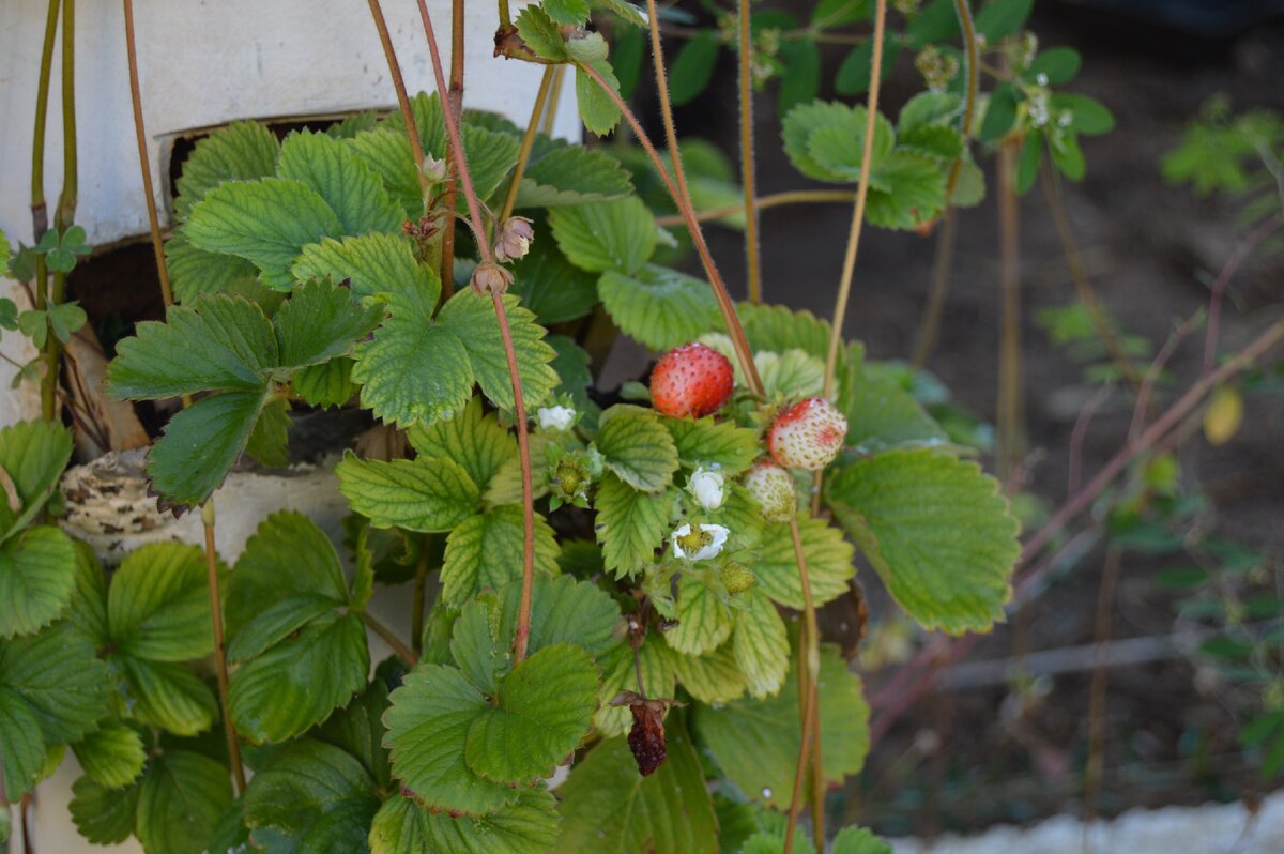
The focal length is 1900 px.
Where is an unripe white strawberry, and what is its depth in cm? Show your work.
Pixel: (808, 435)
Endpoints: (772, 456), (841, 415)
Apparent size = sqrt((841 - 772)**2 + (456 - 415)**2) = 80 px
Actual size ~ 2.3 cm
Distance from the camera = focal length * actual size / apparent size = 1900 * 2.3 / 80 = 54.6 cm
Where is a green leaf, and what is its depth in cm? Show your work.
Pixel: (931, 534)
Endpoints: (859, 460), (1000, 616)
Apparent size = sqrt((1000 - 859)**2 + (616 - 460)**2) = 210 px
Actual size ~ 6.6 cm
Distance from the camera = focal length * actual size / apparent size = 1900 * 6.6 / 210 = 59.7 cm
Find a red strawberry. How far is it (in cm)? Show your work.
Pixel: (691, 381)
Endpoints: (651, 393), (733, 370)
Apparent size = sqrt((733 - 651)**2 + (393 - 370)**2) = 85 px
Actual size ~ 2.4 cm
Distance from the camera = focal length * actual size / apparent size = 1900 * 2.4 / 85 = 53.6 cm
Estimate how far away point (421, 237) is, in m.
0.523
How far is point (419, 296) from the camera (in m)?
0.515
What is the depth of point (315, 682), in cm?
54.5
